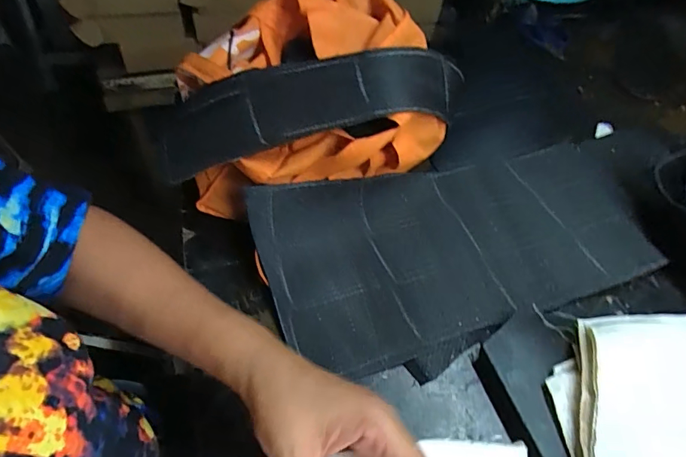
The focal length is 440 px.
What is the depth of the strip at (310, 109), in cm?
43.5
